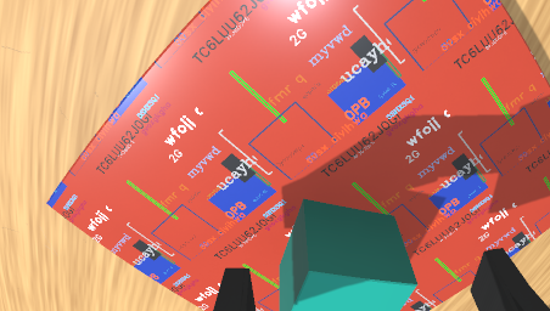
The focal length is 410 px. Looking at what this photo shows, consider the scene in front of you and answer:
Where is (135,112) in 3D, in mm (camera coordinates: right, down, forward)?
(-49, -15, 138)

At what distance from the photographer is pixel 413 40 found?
123mm

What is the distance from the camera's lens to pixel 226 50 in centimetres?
12.6

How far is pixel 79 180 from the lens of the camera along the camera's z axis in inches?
6.03

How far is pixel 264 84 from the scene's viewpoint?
0.132 m

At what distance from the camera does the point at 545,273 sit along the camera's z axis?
0.218m

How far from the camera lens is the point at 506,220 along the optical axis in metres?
0.162

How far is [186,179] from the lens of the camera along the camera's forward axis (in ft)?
0.497

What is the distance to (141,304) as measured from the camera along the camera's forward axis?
0.229 m
